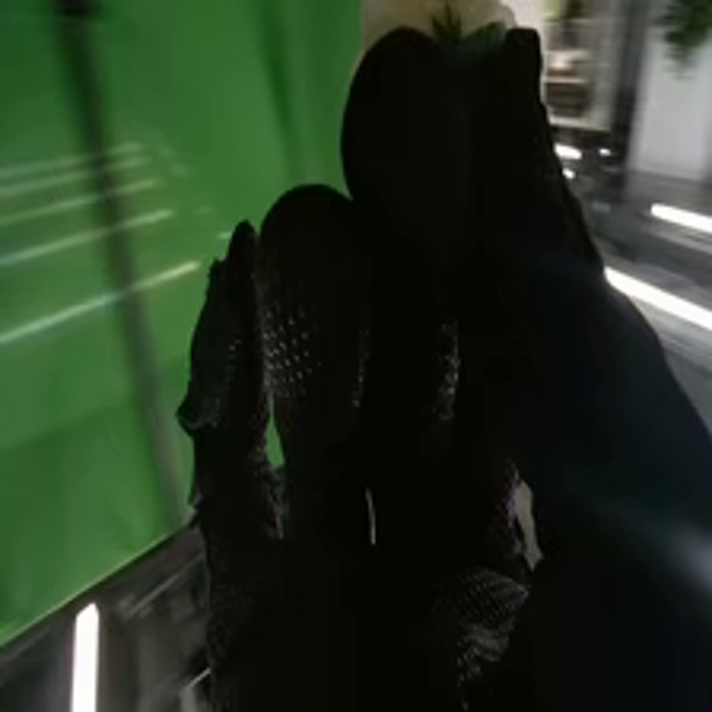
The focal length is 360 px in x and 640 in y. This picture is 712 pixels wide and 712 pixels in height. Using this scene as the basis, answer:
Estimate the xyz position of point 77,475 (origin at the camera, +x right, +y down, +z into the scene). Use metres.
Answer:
(-0.927, 0.226, 1.171)

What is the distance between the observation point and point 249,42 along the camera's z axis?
1182 mm

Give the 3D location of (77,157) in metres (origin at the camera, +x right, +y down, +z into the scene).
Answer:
(-0.812, -0.318, 1.026)

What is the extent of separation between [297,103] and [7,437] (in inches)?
41.67

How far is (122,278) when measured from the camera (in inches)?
45.06

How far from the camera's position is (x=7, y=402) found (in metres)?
1.029

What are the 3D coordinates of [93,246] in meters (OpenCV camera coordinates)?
(-0.812, -0.184, 1.087)

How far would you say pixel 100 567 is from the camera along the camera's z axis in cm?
126.1

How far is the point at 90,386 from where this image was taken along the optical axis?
1.148 m

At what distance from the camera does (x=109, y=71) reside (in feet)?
3.376

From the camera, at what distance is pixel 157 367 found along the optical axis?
1.253 m

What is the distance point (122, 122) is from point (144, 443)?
0.614 meters

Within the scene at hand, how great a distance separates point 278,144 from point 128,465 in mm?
834

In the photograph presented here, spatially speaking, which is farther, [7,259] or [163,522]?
[163,522]

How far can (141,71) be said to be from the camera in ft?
3.511

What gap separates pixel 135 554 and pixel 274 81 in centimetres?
110.4

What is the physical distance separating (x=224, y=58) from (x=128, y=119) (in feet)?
1.003

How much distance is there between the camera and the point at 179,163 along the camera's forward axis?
3.849ft

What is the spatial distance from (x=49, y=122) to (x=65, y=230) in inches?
6.58

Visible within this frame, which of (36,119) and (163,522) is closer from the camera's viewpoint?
(36,119)
